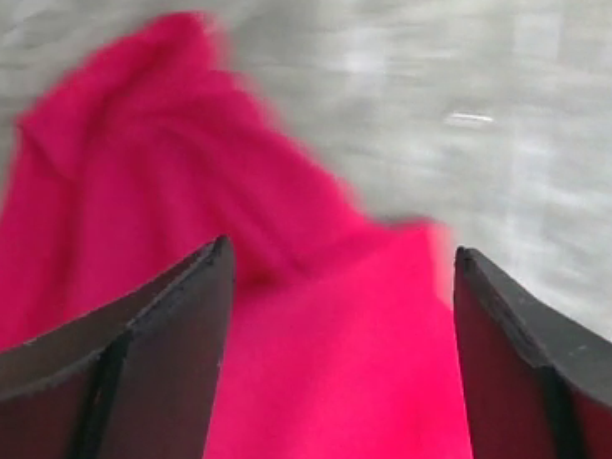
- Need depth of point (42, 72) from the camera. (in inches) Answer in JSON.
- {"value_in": 7.5}
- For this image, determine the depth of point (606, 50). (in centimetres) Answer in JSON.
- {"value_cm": 30.9}
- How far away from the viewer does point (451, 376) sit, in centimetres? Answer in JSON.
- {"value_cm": 29.6}
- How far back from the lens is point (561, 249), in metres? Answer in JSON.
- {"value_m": 0.329}
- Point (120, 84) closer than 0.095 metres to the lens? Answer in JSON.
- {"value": false}
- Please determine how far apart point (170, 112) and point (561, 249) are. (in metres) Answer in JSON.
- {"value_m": 0.216}
